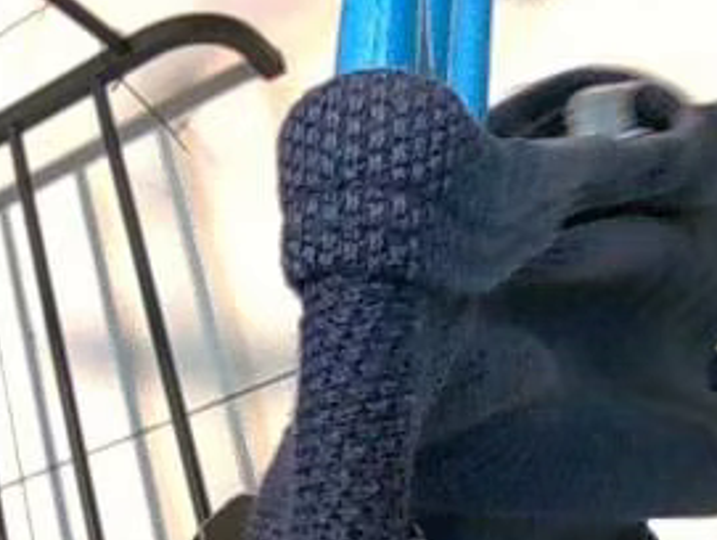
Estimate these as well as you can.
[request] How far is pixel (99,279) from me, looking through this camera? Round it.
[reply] About 45 in from the camera.
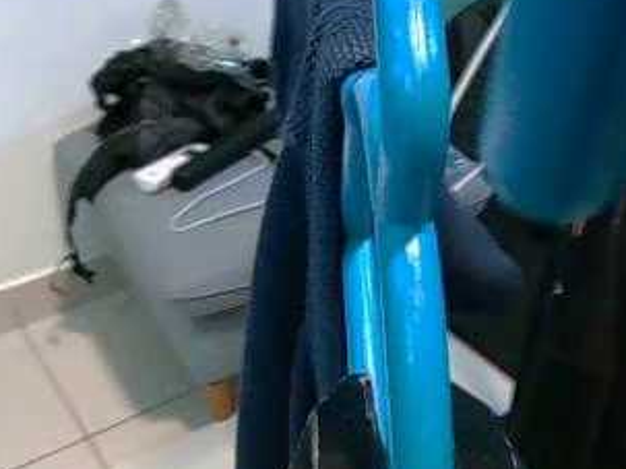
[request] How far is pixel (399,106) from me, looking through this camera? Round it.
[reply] About 3 in from the camera.
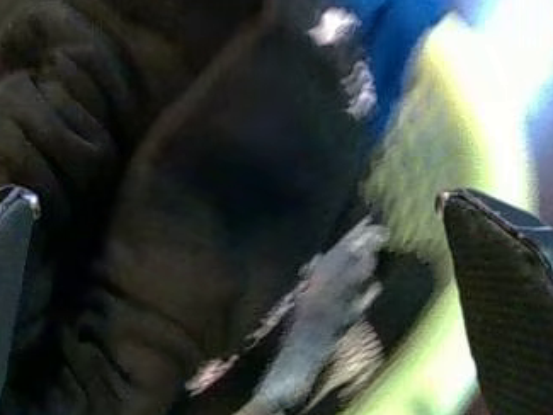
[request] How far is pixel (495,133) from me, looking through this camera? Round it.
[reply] About 9 in from the camera.
